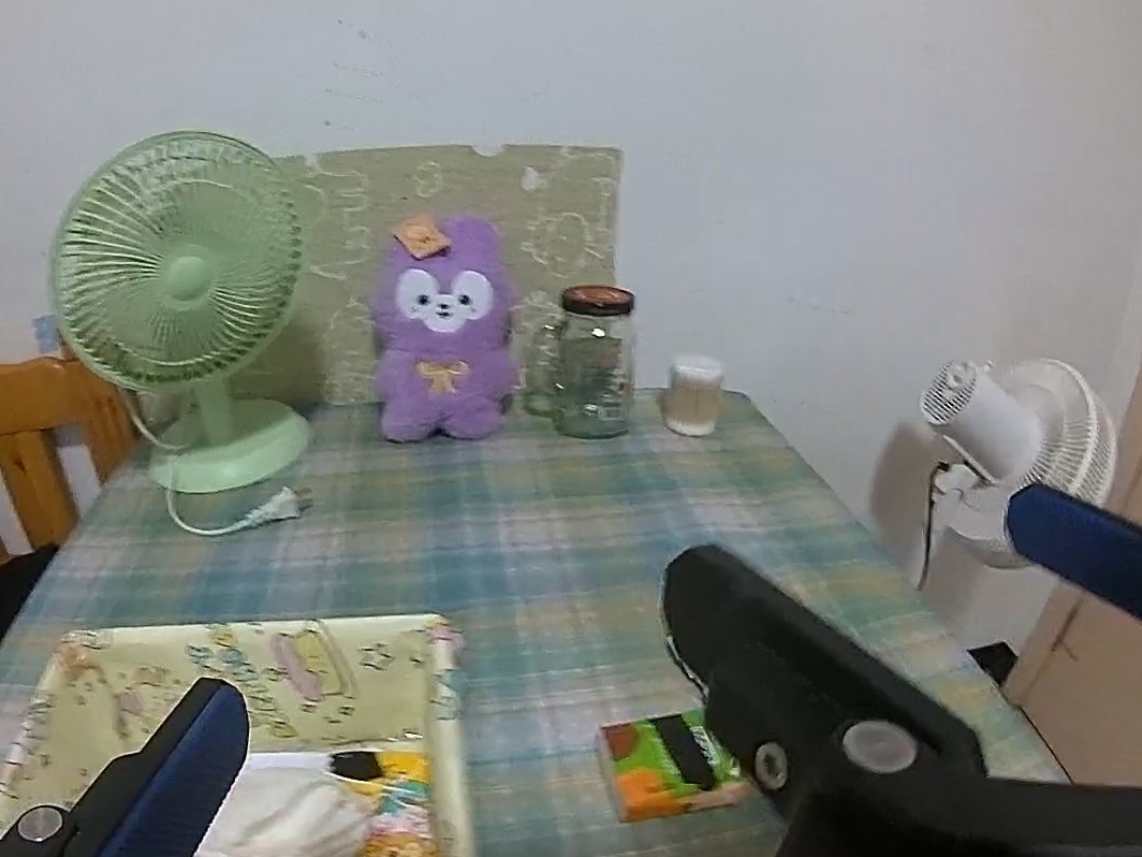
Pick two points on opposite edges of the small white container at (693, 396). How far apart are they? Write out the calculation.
Physical span ≈ 8.4 cm
Edge pixels: (688, 437), (696, 356)
Span in pixels = sqrt((696 - 688)^2 + (437 - 356)^2) = 81 px
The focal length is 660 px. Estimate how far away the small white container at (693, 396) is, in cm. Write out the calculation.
Depth = focal length * physical span / span in pixels = 660 * 8.4 / 81 = 68.4 cm
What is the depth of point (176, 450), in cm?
61.0
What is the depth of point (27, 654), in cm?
38.0
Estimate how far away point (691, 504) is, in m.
0.561
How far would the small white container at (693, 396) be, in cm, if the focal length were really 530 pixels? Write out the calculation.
Depth = focal length * physical span / span in pixels = 530 * 8.4 / 81 = 55.0 cm
